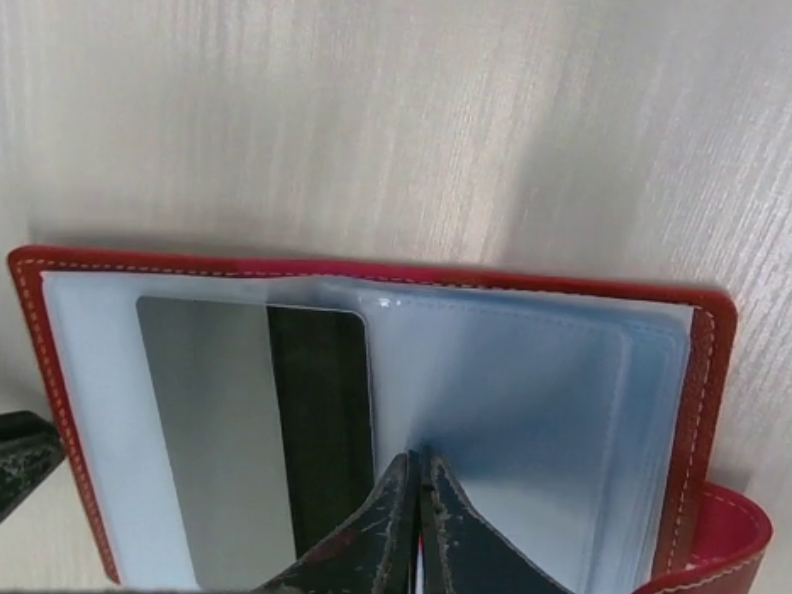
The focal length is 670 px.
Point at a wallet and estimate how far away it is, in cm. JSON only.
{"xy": [567, 392], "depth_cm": 13.4}
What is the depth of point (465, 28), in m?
0.116
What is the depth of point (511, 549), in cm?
9.2
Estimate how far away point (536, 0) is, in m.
0.111
